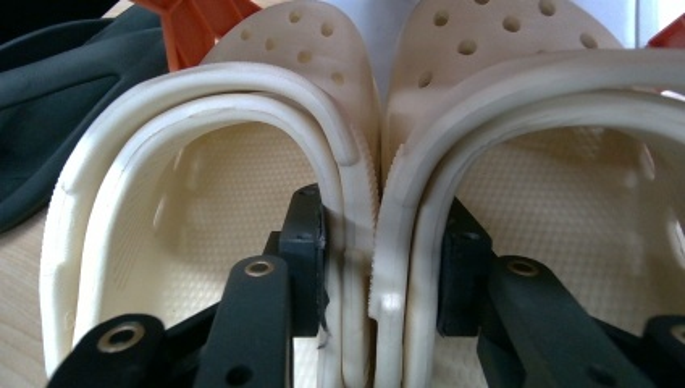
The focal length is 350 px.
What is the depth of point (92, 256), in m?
0.107
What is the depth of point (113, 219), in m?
0.107
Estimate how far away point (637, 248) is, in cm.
11.1
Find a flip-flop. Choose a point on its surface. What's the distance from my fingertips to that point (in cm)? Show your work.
Where the fingertips would meet: at (369, 214), depth ≈ 11.2 cm
Flip-flop: at (175, 92), depth ≈ 9.1 cm
Forward = object depth − fingertip depth = 9.1 − 11.2 = -2.1 cm
Right of the fingertips ≈ -5.2 cm
Down from the fingertips ≈ -3.3 cm
Distance = √(forward² + right² + down²) = √((-2.1)² + (-5.2)² + (-3.3)²) = 6.5 cm
